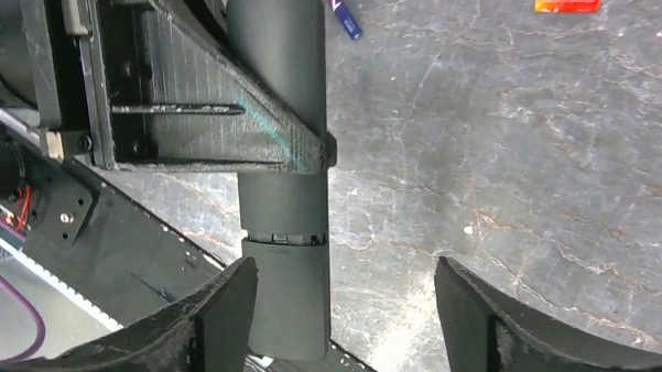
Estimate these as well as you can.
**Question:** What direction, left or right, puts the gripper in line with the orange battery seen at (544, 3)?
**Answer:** Right.

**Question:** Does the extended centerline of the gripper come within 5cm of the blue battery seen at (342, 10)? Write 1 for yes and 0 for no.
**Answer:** 1

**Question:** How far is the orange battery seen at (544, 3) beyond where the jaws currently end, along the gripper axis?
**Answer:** 231mm.

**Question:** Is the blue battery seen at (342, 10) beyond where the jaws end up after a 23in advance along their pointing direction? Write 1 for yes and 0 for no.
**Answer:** 0

